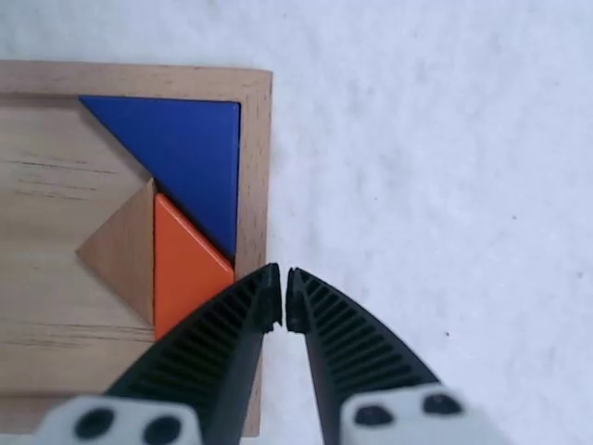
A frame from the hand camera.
Straight-line distance, point [195, 303] to the orange triangle located at [185, 274]: 10mm.
The camera sees the square wooden tray located at [255, 140] at a depth of 130mm.
In the real scene, the large blue triangle located at [181, 148] and the square wooden tray located at [255, 140] are separated by 23mm, point to point.
The wood-coloured triangle located at [120, 246] and point [132, 32] sit about 68mm from each other.
Measured from the camera, the large blue triangle located at [181, 148] is 129mm away.
